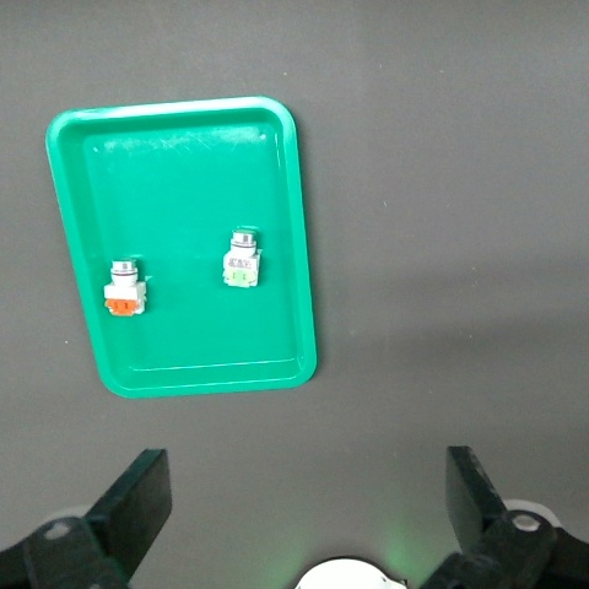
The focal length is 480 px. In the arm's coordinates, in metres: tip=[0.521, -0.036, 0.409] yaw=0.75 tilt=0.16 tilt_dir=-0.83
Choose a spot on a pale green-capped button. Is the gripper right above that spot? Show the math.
Pale green-capped button: pixel (242, 260)
Where the gripper would land: (331, 264)
Offset right in the picture: about -0.099 m
Offset up in the picture: about 0.012 m
Picture right, in the arm's axes = (cos(yaw), sin(yaw)) = (cos(0.75), sin(0.75)) = (0.732, 0.682)
Picture up, in the arm's axes = (-sin(yaw), cos(yaw)) = (-0.682, 0.732)
Move = offset right * picture right + offset up * picture up = -0.099 * (0.732, 0.682) + 0.012 * (-0.682, 0.732) = (-0.081, -0.059) m
Goal = tip + move = (0.521, -0.036) + (-0.081, -0.059) = (0.440, -0.095) m
Distance to move = sqrt((-0.081)^2 + (-0.059)^2) = 0.100 m
Lined up (within 0.02 m)? 0.100 >= 0.02, so no
